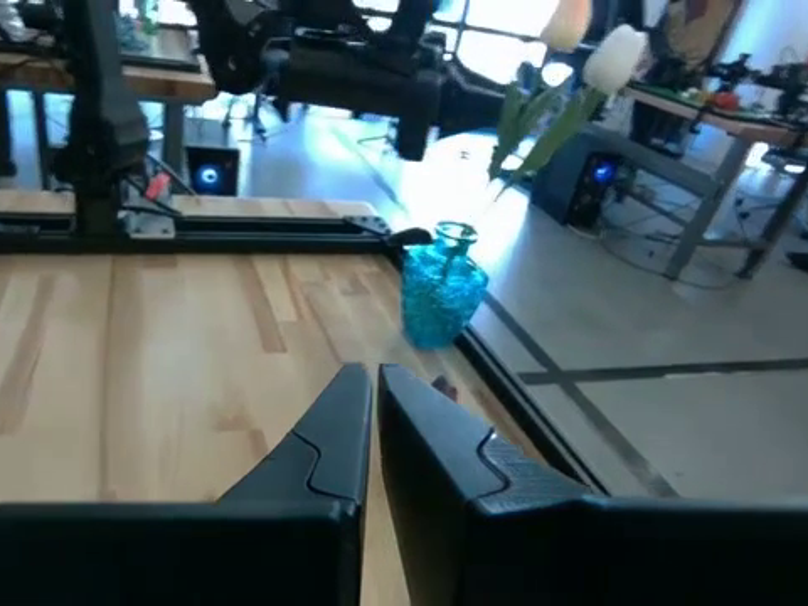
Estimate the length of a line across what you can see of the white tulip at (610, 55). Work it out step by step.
Actual size: about 3.0 cm
Edge pixels: (597, 49), (634, 68)
Size in pixels = sqrt((634 - 597)^2 + (68 - 49)^2) = 42 px
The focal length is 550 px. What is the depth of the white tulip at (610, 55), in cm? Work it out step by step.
Distance = focal length * actual size / size in pixels = 550 * 3.0 / 42 = 39.3 cm
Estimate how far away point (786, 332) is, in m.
2.607
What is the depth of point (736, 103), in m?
2.914
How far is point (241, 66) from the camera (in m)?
0.473
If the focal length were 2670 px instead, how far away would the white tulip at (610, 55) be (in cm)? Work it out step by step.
Distance = focal length * actual size / size in pixels = 2670 * 3.0 / 42 = 190.7 cm
